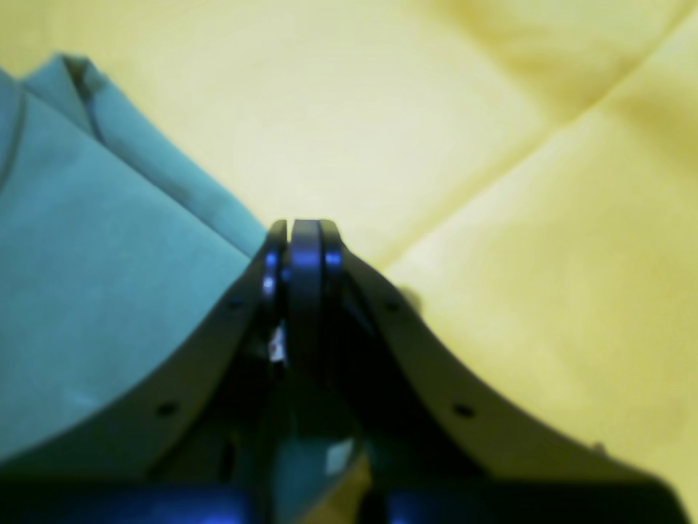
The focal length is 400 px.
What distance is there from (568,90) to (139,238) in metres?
0.184

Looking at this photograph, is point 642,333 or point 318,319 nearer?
point 318,319

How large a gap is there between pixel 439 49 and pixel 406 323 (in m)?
0.135

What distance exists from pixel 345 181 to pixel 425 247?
0.042 metres

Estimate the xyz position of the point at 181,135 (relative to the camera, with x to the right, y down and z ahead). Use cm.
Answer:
(-7.1, -5.3, 16.2)

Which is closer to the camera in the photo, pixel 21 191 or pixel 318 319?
pixel 318 319

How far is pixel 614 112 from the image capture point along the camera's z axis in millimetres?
170

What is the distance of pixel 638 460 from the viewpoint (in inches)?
6.44

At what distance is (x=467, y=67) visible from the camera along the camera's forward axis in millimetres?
168

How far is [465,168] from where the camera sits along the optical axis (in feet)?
0.545

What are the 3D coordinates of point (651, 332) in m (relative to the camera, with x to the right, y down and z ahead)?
(0.117, 0.028, 0.167)

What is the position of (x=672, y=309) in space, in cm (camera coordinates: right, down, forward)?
(12.6, 1.9, 16.8)

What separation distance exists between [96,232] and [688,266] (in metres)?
0.237

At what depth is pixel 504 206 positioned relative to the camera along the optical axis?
166 millimetres

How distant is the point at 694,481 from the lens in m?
0.164

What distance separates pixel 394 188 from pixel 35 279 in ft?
0.493

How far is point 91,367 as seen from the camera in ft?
0.475

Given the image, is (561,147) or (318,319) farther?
(561,147)

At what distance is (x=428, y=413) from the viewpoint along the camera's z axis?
0.059 m

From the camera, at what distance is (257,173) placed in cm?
16.3

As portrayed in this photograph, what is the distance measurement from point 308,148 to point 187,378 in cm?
12.2
